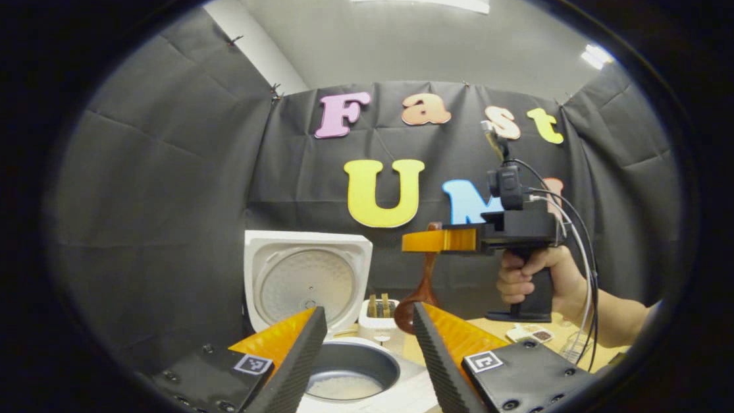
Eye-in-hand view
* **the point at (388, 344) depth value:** 47 cm.
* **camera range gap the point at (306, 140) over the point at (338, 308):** 61 cm.
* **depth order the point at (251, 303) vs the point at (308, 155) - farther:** The point at (308, 155).
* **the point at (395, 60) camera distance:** 174 cm.
